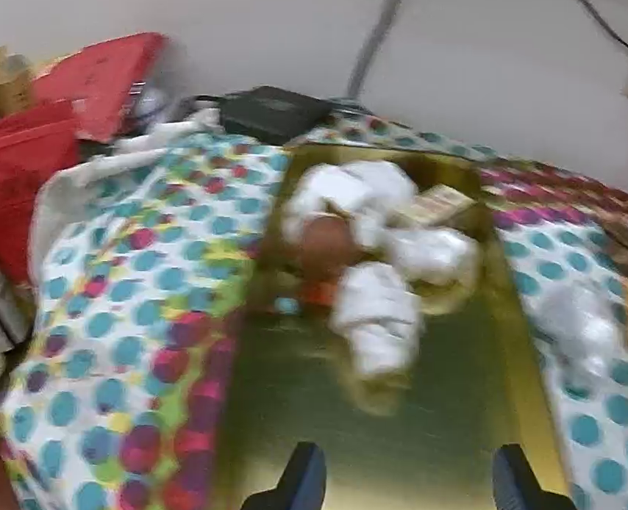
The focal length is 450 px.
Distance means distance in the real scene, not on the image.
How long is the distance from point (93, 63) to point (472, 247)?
0.55 meters

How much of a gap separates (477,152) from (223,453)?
428 mm

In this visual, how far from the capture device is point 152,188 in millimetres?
427

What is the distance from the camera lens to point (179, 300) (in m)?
0.31

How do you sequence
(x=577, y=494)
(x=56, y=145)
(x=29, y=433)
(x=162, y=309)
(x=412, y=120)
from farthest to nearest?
(x=412, y=120) → (x=56, y=145) → (x=162, y=309) → (x=29, y=433) → (x=577, y=494)

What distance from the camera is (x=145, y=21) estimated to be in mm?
560

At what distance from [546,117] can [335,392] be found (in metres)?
0.40

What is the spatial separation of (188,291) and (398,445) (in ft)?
0.60

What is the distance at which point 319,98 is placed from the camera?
55.5 centimetres

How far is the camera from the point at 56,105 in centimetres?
38.3

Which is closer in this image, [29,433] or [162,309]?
[29,433]

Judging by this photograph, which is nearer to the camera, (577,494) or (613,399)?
(577,494)

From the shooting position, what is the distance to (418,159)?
37.2 centimetres

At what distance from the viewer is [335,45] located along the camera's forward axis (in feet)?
1.65

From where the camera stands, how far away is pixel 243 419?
236 millimetres

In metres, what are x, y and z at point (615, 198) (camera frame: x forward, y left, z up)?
(0.432, -0.337, 0.079)

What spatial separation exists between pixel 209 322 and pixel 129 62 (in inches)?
16.66

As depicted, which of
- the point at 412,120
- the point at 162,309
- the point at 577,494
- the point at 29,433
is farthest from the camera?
the point at 412,120

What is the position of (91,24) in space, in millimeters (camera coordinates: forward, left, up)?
(589, 368, 374)

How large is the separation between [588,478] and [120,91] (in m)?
0.62

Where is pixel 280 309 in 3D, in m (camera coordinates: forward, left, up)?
(0.290, 0.022, -0.035)

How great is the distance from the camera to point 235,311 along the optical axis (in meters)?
0.30

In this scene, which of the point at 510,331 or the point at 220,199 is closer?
the point at 510,331
